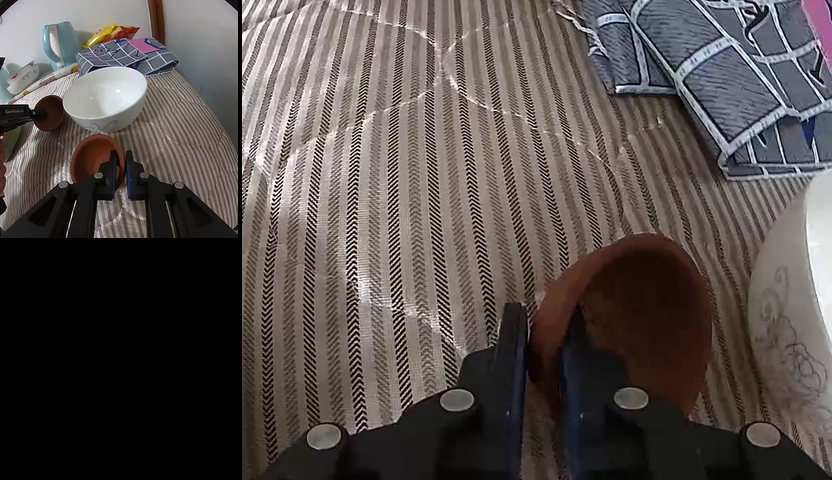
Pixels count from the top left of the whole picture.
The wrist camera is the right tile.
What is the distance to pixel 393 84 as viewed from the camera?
7.26 inches

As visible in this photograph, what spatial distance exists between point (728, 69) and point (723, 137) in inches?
1.29

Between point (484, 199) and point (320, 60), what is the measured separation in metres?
0.114

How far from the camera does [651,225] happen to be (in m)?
0.187

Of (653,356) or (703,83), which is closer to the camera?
(653,356)

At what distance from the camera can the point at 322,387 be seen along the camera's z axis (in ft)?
0.402

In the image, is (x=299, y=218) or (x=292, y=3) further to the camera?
(x=292, y=3)

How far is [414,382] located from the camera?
13.3 cm

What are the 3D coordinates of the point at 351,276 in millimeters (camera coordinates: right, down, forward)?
(-65, 14, 142)

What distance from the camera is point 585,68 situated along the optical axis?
22.6 cm

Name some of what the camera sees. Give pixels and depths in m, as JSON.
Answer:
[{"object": "folded grey checked cloth", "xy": [727, 36], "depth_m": 0.175}, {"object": "dark brown bowl", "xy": [644, 308], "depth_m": 0.137}]

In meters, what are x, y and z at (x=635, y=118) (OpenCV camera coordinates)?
(0.052, -0.064, 0.217)

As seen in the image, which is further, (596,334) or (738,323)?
(738,323)

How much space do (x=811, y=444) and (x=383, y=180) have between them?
8.93 inches

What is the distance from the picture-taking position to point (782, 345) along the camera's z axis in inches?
5.12

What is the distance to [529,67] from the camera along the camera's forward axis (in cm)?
21.3

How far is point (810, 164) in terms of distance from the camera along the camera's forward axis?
0.245 meters

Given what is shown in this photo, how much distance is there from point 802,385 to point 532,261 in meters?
0.111
